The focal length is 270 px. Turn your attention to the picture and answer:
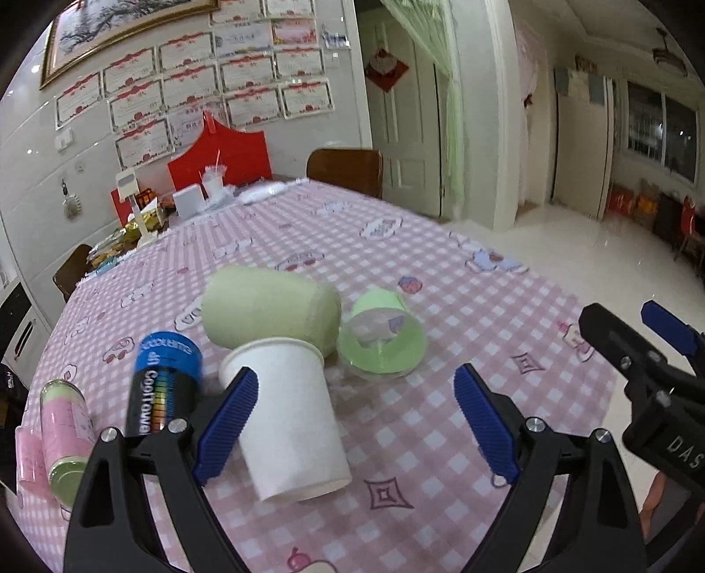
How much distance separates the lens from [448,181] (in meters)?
2.030

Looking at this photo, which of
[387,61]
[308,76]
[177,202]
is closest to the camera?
[177,202]

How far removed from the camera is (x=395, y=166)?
2201 millimetres

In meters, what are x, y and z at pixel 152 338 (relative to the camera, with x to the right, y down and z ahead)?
(-0.166, 0.036, 0.177)

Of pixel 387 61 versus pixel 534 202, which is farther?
pixel 534 202

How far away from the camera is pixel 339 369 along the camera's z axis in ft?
0.725

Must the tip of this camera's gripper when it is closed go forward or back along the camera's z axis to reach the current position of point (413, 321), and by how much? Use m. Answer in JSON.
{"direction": "forward", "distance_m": 0.062}

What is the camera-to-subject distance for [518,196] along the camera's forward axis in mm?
1915

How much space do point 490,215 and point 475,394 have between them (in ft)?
7.472

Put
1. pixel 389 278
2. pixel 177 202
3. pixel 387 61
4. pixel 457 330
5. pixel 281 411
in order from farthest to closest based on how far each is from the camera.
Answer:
pixel 387 61 → pixel 177 202 → pixel 389 278 → pixel 457 330 → pixel 281 411

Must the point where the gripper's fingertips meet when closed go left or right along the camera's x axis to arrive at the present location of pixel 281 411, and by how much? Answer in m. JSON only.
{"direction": "left", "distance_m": 0.038}

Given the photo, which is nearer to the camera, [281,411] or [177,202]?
[281,411]

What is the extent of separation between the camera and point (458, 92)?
1.521m

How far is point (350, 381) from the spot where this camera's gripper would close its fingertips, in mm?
86

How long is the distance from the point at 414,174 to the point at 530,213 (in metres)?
1.347

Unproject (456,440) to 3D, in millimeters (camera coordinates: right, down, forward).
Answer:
(69, 99, 156)

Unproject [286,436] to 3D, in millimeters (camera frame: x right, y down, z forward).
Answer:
(-34, 71, 120)

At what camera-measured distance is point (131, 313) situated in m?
0.330

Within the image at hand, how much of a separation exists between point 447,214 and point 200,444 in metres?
2.456

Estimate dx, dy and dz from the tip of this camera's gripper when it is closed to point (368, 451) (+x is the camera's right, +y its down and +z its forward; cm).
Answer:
(1.0, 7.0, 3.0)

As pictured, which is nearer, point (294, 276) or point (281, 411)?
point (281, 411)

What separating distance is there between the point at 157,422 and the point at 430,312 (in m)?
0.250

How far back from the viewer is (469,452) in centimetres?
14.7

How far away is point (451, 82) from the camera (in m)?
1.457

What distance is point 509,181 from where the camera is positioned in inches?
68.19

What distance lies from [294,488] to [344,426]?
80 millimetres

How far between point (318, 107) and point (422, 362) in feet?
4.627
